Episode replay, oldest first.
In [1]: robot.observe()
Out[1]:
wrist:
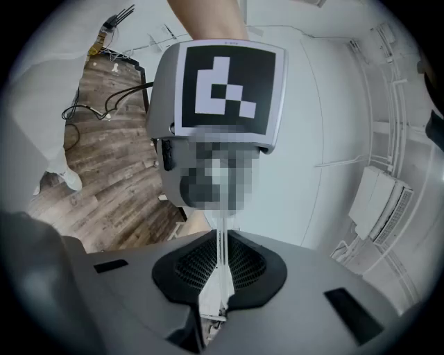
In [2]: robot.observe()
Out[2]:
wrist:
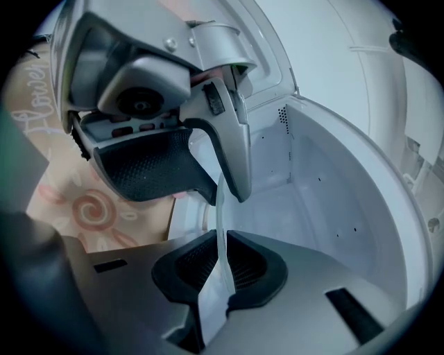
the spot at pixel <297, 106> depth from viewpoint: 4.6 inches
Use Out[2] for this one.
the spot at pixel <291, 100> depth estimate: 5.1 inches
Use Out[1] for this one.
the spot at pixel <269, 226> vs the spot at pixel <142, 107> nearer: the spot at pixel <142, 107>
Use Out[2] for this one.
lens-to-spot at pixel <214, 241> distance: 3.1 inches
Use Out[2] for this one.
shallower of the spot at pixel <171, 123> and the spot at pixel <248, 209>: the spot at pixel <171, 123>
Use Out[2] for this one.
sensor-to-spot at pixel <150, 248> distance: 1.9 inches
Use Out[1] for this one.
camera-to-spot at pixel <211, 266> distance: 2.9 inches
